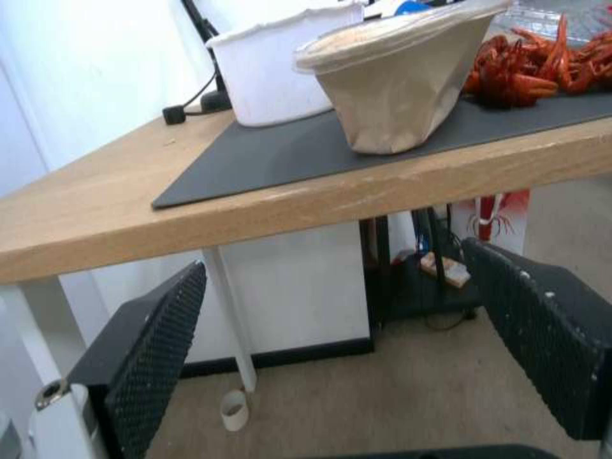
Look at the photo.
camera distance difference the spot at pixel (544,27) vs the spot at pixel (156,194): 73 millimetres
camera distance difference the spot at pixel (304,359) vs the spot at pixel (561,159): 923 millimetres
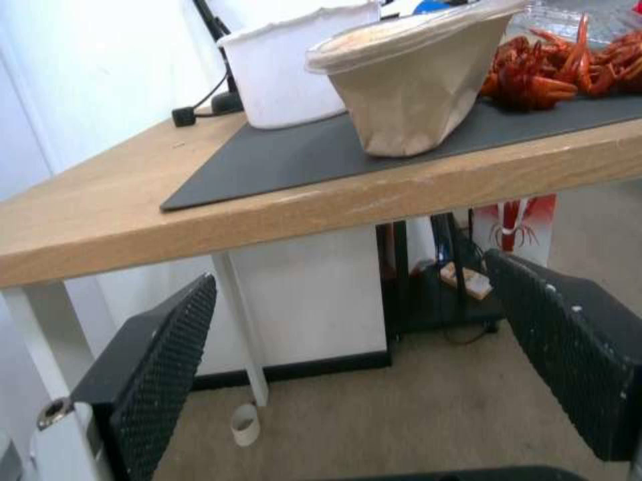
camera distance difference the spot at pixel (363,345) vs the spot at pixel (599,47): 819 millimetres
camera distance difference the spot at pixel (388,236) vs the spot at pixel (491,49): 952 millimetres
